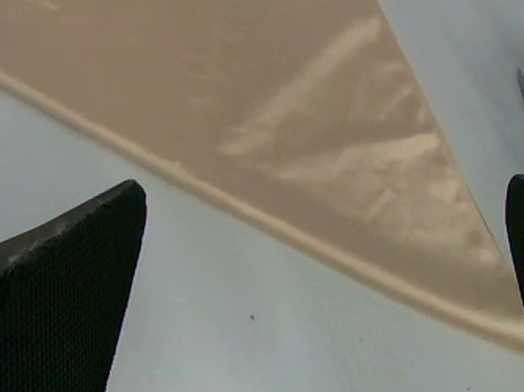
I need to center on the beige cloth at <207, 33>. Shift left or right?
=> For the beige cloth at <207, 33>, it's left.
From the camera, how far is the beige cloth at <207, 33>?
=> About 459 millimeters.
